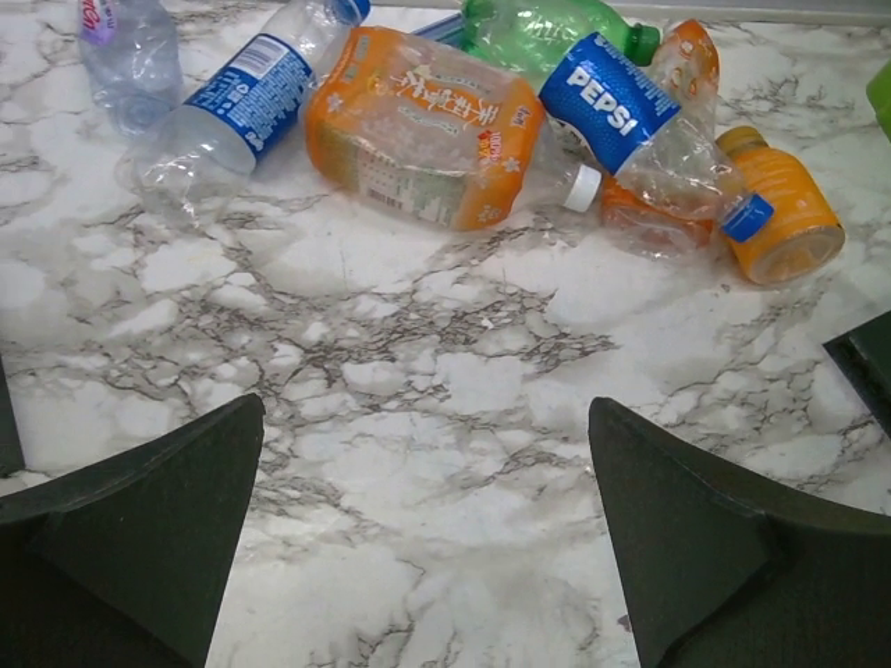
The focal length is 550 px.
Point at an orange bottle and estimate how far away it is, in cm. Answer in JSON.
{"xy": [802, 237], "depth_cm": 35.4}
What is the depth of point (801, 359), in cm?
38.8
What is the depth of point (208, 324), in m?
0.34
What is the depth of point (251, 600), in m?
0.29
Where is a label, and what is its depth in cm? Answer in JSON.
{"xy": [258, 91], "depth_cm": 35.0}
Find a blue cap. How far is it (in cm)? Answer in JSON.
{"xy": [749, 216], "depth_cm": 34.7}
